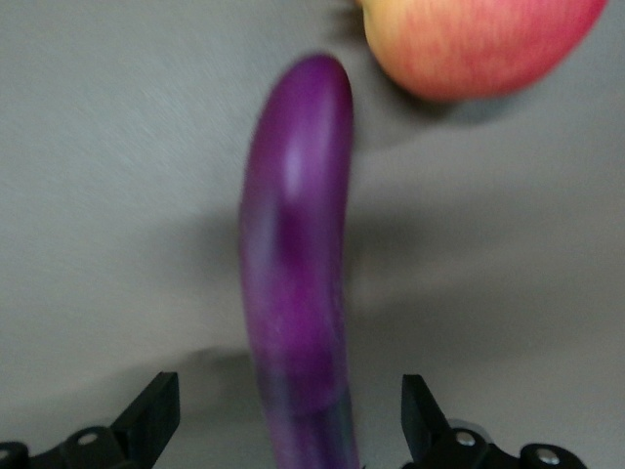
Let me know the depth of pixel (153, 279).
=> Its depth is about 16.0 cm.
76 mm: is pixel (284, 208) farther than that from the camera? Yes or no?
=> Yes.
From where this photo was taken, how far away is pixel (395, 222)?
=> It's 16.5 cm away.
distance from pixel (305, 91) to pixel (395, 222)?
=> Estimated: 6.9 cm.
